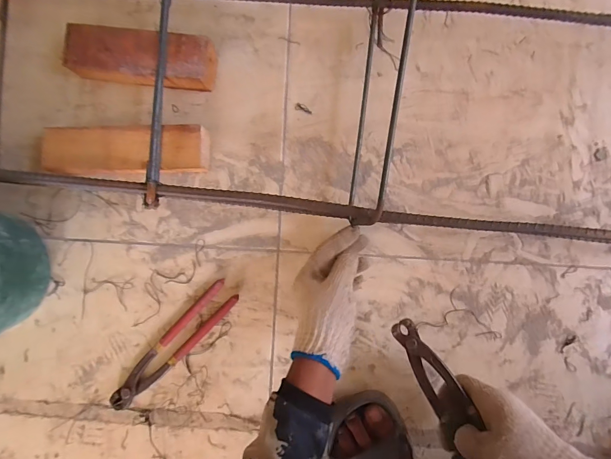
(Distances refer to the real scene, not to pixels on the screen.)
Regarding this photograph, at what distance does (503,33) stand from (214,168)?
0.447 metres

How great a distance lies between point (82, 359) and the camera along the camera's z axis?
0.500 metres

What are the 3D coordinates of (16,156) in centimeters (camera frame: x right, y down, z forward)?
(-43.2, -10.9, 51.3)

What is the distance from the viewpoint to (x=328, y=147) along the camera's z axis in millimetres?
486

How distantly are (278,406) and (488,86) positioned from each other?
1.586 ft

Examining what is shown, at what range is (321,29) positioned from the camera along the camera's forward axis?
1.620 ft

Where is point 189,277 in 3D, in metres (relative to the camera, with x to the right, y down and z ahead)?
(-0.167, 0.068, 0.495)

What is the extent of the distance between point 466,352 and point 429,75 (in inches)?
15.13

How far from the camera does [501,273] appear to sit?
468 mm

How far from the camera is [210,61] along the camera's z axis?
477 mm

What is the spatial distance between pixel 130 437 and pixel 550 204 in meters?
0.671

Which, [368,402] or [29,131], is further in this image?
[29,131]

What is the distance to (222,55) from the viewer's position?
1.638 ft

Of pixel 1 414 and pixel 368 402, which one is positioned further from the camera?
pixel 1 414

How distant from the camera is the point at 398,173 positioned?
0.482 metres

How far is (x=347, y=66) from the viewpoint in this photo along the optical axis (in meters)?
0.489

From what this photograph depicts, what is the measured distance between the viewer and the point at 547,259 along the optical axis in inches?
18.28

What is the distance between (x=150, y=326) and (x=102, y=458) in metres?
0.201

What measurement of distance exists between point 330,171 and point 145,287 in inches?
12.38

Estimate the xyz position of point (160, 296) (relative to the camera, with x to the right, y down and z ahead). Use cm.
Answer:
(-20.9, 9.6, 49.8)
